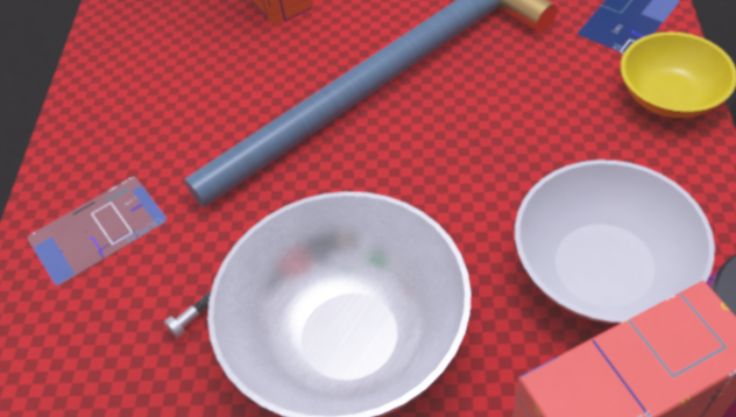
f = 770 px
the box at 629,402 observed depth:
10.9 in
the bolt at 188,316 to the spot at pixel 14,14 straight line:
63.1 in
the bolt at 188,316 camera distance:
19.8 in
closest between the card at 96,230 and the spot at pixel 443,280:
the spot at pixel 443,280
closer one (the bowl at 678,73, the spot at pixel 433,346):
the spot at pixel 433,346
